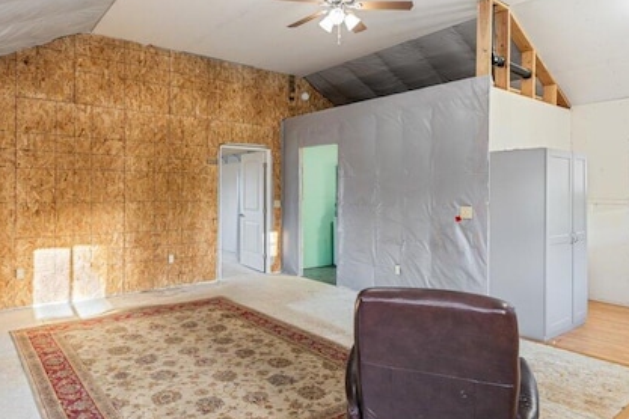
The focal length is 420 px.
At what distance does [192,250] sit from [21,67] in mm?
3178

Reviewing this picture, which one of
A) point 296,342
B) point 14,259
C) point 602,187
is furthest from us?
point 602,187

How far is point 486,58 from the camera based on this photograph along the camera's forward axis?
14.9 feet

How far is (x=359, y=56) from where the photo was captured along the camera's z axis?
6.30m

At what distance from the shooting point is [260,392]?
2.91 meters

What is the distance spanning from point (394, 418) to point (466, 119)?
11.8ft

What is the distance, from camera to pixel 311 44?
5.70 metres

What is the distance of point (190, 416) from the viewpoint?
101 inches

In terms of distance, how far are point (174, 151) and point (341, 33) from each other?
9.06 feet

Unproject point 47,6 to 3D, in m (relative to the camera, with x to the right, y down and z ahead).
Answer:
(-2.40, -1.82, 3.50)

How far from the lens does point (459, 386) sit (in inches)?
65.1

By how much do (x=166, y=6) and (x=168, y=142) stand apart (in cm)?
195

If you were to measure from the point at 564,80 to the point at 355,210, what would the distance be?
3048 mm

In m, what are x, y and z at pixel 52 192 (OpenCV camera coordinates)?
(-3.21, -0.21, 4.82)

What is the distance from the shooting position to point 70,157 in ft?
16.2

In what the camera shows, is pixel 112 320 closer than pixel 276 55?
Yes

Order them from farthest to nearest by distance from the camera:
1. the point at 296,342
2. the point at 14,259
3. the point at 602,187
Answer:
the point at 602,187 → the point at 14,259 → the point at 296,342

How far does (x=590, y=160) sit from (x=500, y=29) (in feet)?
7.70

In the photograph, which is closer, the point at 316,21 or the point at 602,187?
the point at 316,21

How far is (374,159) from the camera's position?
5.63 meters

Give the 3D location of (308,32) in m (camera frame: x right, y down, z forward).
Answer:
(-0.10, -2.23, 5.27)

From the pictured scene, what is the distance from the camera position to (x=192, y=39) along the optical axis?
17.5 ft

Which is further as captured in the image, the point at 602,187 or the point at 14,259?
the point at 602,187
